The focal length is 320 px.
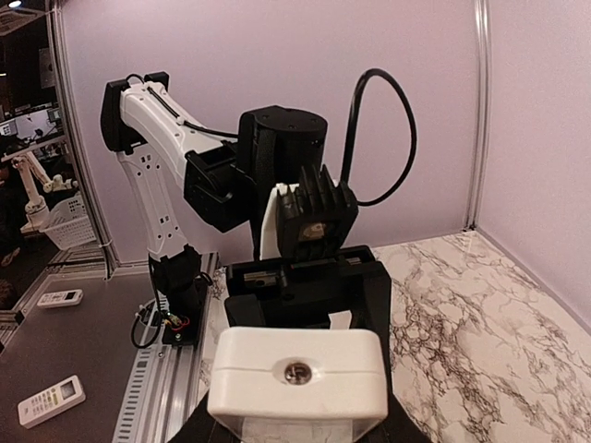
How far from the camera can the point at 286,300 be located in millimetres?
193

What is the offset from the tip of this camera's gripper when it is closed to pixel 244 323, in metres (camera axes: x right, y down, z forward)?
(-0.027, 0.007, 0.076)

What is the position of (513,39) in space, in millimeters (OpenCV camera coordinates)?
(530, -424, 533)

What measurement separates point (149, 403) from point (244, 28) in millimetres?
720

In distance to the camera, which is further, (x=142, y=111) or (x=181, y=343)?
(x=181, y=343)

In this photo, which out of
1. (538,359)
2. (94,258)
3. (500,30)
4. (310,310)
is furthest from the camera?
(94,258)

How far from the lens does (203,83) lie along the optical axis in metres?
0.624

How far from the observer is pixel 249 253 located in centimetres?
81.2

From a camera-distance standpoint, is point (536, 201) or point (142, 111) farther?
point (536, 201)

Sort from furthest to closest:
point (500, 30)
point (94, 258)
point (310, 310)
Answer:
1. point (94, 258)
2. point (500, 30)
3. point (310, 310)

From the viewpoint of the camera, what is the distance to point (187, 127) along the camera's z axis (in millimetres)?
330

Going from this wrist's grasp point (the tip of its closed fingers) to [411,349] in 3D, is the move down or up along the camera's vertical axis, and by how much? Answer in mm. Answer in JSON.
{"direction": "down", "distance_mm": 162}

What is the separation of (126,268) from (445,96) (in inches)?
37.11

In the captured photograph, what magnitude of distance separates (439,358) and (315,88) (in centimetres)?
58.5

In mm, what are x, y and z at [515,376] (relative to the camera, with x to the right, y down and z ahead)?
(356, 245, 368)

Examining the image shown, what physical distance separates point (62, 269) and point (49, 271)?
0.163 feet

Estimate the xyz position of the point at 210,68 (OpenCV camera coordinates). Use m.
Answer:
(-0.167, -0.320, 0.613)

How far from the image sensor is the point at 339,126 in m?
0.700

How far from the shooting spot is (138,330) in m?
0.555

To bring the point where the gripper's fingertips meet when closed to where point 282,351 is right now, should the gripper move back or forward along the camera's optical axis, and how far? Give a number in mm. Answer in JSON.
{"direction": "back", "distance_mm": 33}

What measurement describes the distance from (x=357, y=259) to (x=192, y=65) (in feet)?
1.926

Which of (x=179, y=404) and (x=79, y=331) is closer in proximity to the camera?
(x=179, y=404)

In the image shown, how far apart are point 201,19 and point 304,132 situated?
0.533 meters

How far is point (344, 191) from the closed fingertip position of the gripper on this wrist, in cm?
8.5

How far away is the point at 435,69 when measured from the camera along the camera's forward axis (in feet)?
2.194

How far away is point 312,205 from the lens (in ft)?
0.463

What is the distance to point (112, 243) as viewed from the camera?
752mm
